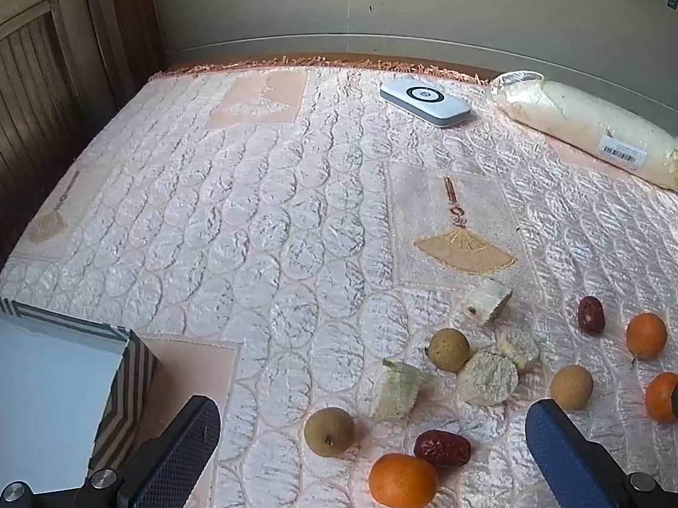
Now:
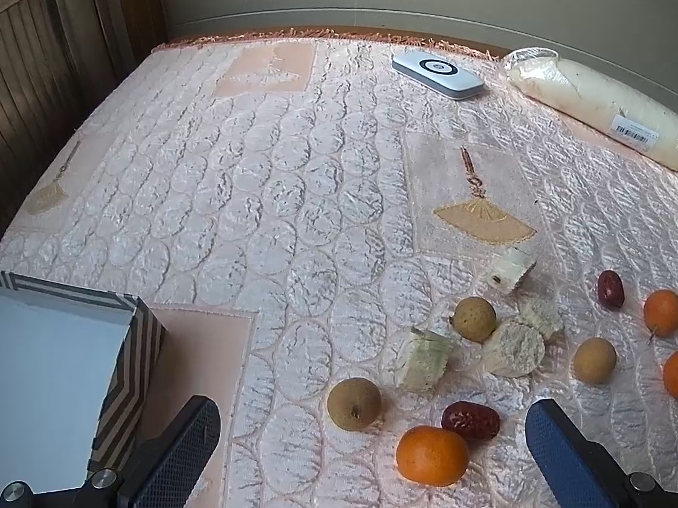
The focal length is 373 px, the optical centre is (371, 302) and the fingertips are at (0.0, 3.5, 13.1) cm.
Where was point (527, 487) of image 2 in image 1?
out of view
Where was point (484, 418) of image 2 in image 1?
[454, 447]
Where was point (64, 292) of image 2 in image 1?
[63, 321]
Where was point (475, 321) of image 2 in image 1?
[448, 352]
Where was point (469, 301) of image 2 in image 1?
[443, 333]
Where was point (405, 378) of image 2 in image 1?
[377, 408]
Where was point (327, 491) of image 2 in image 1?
out of view
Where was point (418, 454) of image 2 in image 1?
[387, 480]
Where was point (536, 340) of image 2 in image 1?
[509, 370]
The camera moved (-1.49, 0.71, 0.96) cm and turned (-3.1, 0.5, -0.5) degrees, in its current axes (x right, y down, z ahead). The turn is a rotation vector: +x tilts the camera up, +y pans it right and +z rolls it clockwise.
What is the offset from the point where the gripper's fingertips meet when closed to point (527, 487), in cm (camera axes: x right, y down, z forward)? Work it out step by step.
Same point in image 1: out of view, so can't triangulate
Depth ~ 16.3 cm
Right of the camera ~ 8.1 cm
Down from the camera ~ 9.5 cm
From the fingertips = (right, down, depth) - fingertips = (8.1, 9.5, 16.3) - (0.0, 3.5, 13.1) = (8.1, 6.0, 3.2) cm
Between the fingers? no
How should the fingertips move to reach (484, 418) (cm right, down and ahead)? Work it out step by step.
Same point in image 1: (454, 447)
Lens distortion: small
Corrected for the turn = (454, 447) rotated by (3.1, -0.5, 0.5) degrees = (448, 425)
Parallax in x = 448 - 484 = -36 px
Pixels from centre = 448 - 371 = 77 px
Depth = (focal length * move right - pixels from centre * move ahead) / parallax = (373 * (-1.49) - 77 * 0.96) / (-36) = (-555.77 - 73.92) / (-36) = -629.69 / (-36) = 17.5 cm
Right of the camera ~ 5.7 cm
Down from the camera ~ 5.8 cm
From the fingertips = (right, down, depth) - fingertips = (5.7, 5.8, 17.5) - (0.0, 3.5, 13.1) = (5.7, 2.3, 4.4) cm
Between the fingers? no
